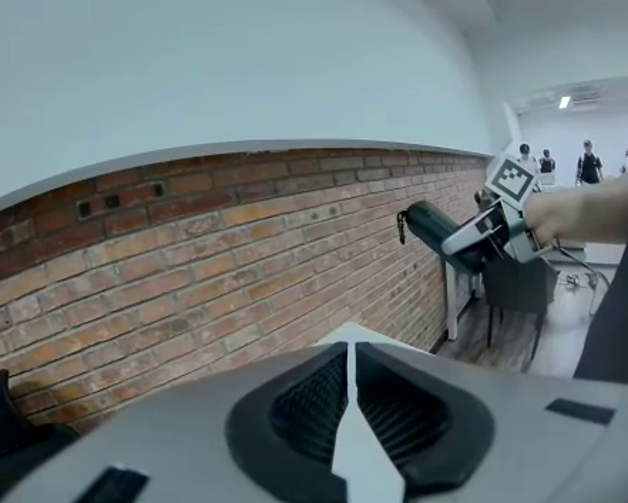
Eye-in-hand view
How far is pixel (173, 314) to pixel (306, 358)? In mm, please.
Straight line: 589 millimetres.

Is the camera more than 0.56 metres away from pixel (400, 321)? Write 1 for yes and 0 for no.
1

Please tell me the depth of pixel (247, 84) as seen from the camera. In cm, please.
It's roughly 44.5 centimetres from the lens.

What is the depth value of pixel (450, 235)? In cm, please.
Maybe 30.0 centimetres.

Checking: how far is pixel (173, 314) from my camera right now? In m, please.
Close to 0.530 metres.

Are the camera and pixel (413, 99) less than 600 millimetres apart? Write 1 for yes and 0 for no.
0

